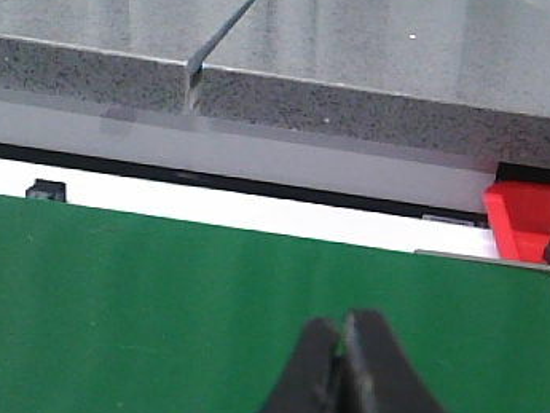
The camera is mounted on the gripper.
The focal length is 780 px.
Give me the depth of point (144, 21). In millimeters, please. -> About 613 millimetres from the camera.
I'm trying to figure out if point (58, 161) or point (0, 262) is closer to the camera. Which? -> Point (0, 262) is nearer the lens.
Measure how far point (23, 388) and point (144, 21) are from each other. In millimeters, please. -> I'd say 388 millimetres.
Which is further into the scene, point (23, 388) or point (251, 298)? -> My answer is point (251, 298).
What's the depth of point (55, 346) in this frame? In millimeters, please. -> Depth: 305 millimetres.
